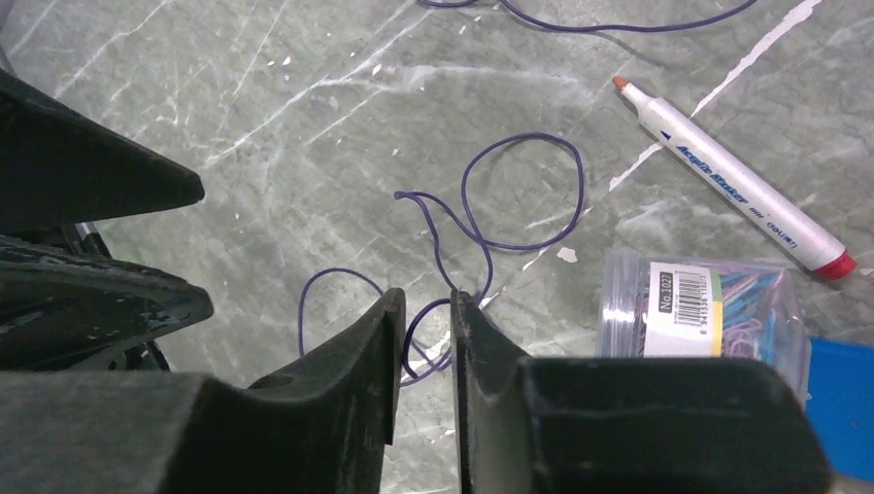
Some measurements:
- Is nudging the blue lid to the left in the camera frame the way to close the gap between it and the gripper?
= yes
- Would moving the gripper right in the camera's view bring it closer to the blue lid?
= yes
